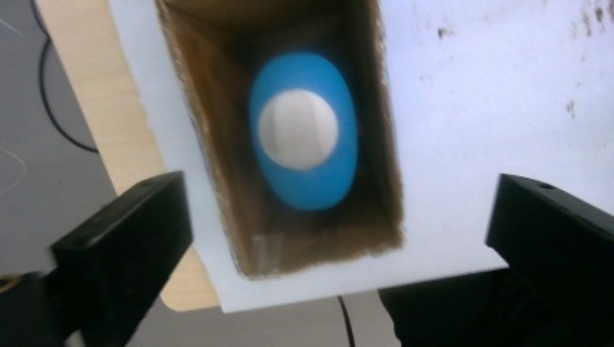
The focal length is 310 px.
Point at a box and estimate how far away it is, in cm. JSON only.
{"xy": [226, 35], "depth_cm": 23.2}
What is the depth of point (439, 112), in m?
0.305
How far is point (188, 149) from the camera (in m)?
0.337
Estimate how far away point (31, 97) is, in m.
1.040
